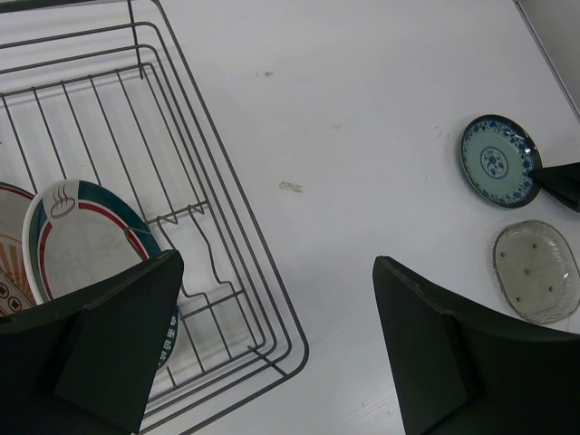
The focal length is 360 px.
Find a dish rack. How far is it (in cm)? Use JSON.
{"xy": [103, 106], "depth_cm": 42.7}
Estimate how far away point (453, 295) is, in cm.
9.7
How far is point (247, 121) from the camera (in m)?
0.468
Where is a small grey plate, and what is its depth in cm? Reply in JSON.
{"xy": [535, 263], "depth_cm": 52.1}
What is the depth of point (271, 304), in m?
0.417
